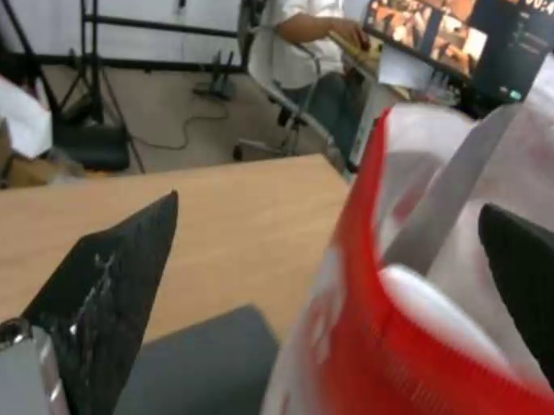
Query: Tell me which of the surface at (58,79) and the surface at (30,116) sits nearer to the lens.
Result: surface at (30,116)
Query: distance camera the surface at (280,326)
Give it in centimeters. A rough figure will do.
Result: 52
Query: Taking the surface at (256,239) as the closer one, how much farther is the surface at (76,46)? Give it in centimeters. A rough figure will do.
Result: 200
